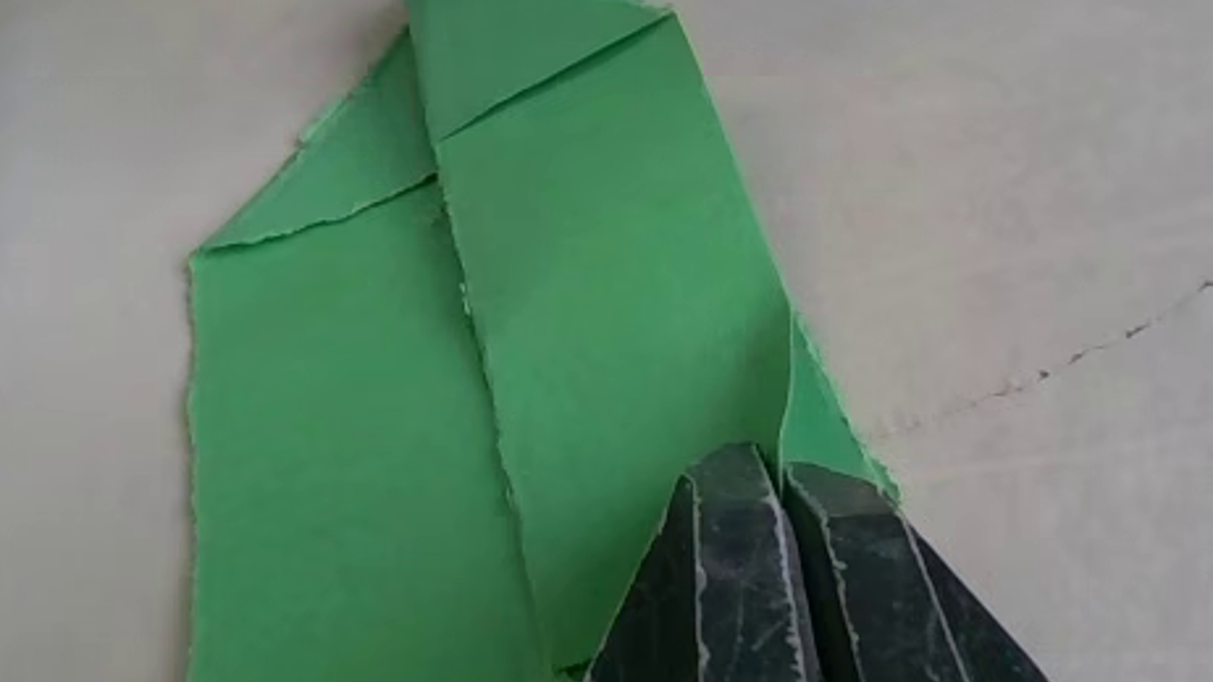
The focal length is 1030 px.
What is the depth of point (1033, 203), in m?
0.119
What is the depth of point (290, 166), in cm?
14.7
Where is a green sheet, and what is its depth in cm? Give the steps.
Location: (497, 305)
Opposite edges: (195, 444), (745, 194)
Size in pixels = √((745 - 195)² + (444 - 194)²) = 604 px
Real size ≈ 7.4 cm
Depth = focal length · real size / size in pixels = 1030 · 7.4 / 604 = 12.6 cm
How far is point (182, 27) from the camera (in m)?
0.176
